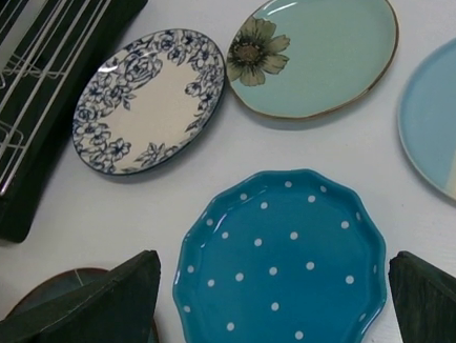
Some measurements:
Query: Is the blue-floral plate at (151, 98)'s pixel x-coordinate less than half the image width?
Result: Yes
Query: Which side should I shove the blue-floral plate at (151, 98) from, right or left, so it slides out of the frame across the closer side edge?
Result: Right
